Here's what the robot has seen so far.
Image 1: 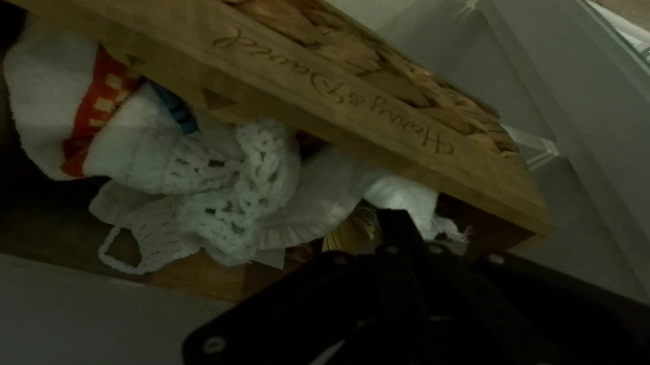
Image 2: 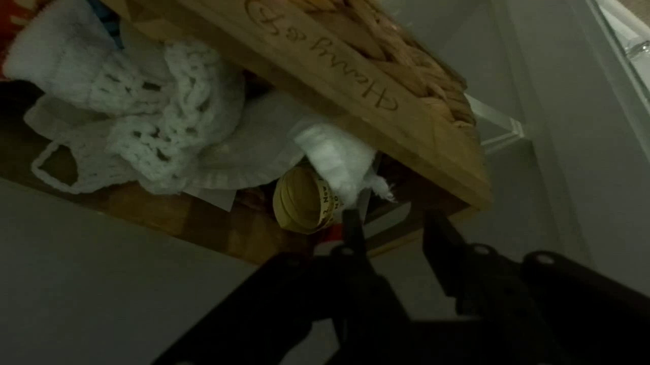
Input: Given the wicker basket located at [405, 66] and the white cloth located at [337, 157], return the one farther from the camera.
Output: Of the wicker basket located at [405, 66] and the white cloth located at [337, 157], the one farther from the camera is the wicker basket.
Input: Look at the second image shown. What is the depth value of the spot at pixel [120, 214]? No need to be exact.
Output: The distance from the camera to the spot at pixel [120, 214] comes out to 27 centimeters.
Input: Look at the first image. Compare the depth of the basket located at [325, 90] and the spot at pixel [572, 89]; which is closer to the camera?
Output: Between the basket located at [325, 90] and the spot at pixel [572, 89], the lens is nearest to the basket located at [325, 90].
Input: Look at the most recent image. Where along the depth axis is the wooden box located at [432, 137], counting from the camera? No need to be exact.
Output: The wooden box located at [432, 137] has a depth from the camera of 20 centimeters.
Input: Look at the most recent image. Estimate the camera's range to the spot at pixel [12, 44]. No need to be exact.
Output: In camera coordinates, the spot at pixel [12, 44] has a depth of 17 centimeters.
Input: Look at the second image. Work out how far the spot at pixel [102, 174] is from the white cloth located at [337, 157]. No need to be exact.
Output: The segment joining the spot at pixel [102, 174] and the white cloth located at [337, 157] has a length of 17 centimeters.
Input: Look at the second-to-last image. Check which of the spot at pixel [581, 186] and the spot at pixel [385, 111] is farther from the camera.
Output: Of the spot at pixel [581, 186] and the spot at pixel [385, 111], the one sitting further away is the spot at pixel [581, 186].
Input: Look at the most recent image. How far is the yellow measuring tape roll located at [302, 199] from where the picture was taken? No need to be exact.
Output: Looking through the camera, the yellow measuring tape roll located at [302, 199] is about 33 centimeters away.
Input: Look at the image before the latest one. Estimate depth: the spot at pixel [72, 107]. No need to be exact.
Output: The camera sees the spot at pixel [72, 107] at a depth of 17 centimeters.
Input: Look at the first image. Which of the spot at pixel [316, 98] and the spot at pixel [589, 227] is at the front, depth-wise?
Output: Comparing the spot at pixel [316, 98] and the spot at pixel [589, 227], the smaller distance from the camera belongs to the spot at pixel [316, 98].
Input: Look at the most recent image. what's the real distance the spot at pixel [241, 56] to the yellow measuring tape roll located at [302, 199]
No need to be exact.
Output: The distance separating the spot at pixel [241, 56] and the yellow measuring tape roll located at [302, 199] is roughly 20 centimeters.
